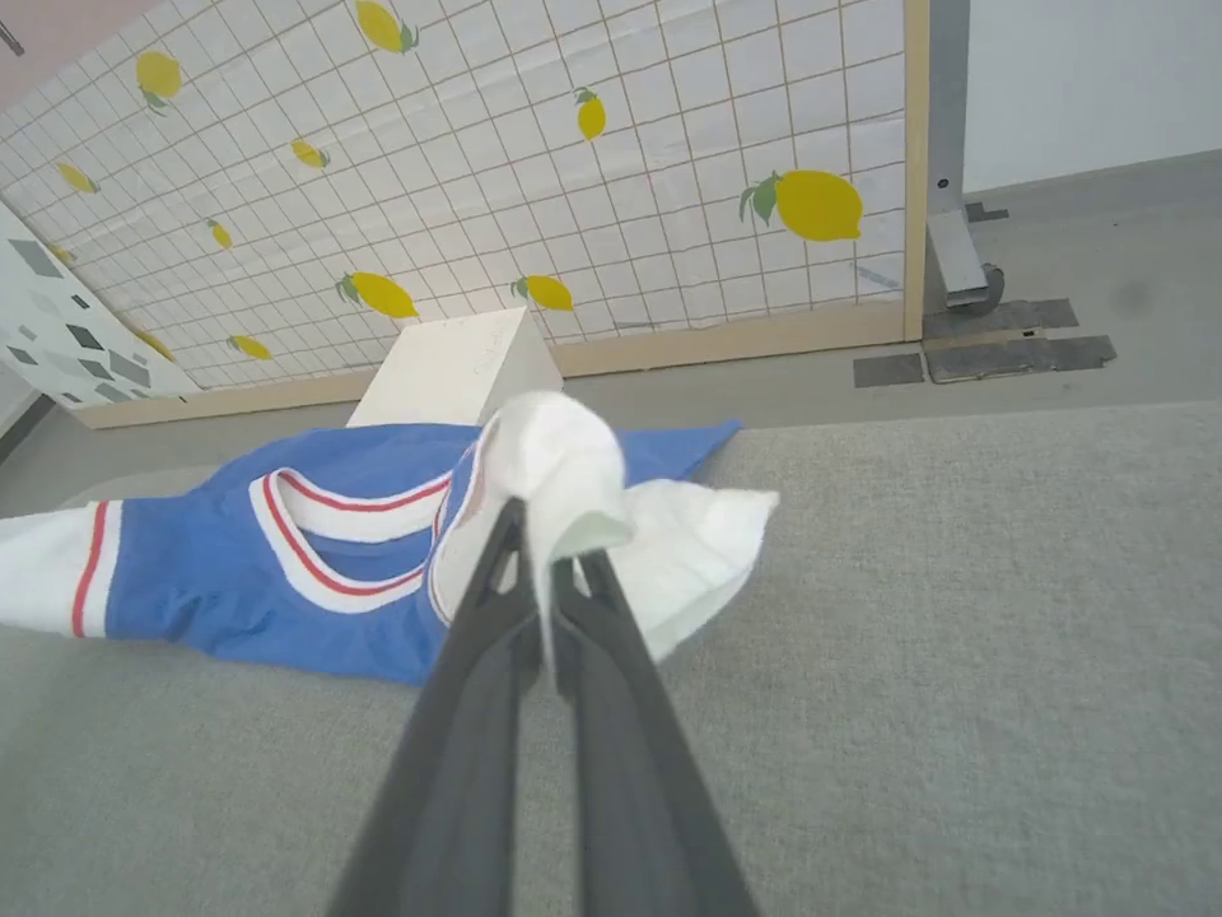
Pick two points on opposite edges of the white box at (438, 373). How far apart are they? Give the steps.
Real span ≈ 26.7 cm
Opposite edges: (369, 383), (553, 358)
Span in the image = sqrt((553 - 369)^2 + (383 - 358)^2) = 186 px
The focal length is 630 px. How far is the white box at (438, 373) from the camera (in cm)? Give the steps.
Distance = focal length * real span / span in the image = 630 * 26.7 / 186 = 90.4 cm
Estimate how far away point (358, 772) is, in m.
0.245
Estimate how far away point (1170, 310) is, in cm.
62.4
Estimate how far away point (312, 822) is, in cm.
23.8
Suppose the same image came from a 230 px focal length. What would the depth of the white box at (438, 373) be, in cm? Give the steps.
Distance = focal length * real span / span in the image = 230 * 26.7 / 186 = 33.0 cm
